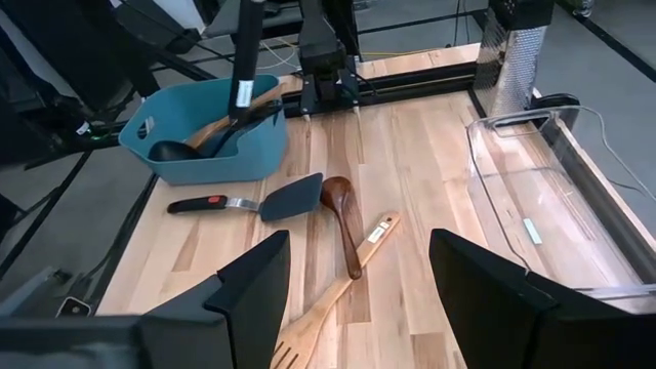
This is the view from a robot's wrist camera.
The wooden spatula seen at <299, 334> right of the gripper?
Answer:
no
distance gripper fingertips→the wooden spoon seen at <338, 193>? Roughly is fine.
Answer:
43 centimetres
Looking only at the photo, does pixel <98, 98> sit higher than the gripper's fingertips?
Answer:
yes
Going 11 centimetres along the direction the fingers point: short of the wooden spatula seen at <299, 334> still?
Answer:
yes
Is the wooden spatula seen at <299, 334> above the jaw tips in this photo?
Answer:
no
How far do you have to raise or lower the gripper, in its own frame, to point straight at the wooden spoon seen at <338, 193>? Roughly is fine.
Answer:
15 centimetres down
